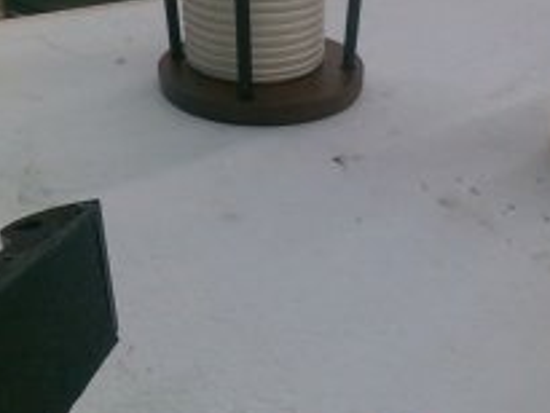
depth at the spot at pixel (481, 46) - 379 mm.
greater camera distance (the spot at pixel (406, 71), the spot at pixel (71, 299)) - The spot at pixel (406, 71).
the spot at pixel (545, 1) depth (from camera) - 481 mm.
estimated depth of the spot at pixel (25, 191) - 230 mm.
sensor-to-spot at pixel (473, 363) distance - 161 mm.
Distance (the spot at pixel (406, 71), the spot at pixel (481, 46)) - 77 mm.
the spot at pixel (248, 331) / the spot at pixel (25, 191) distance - 112 mm.
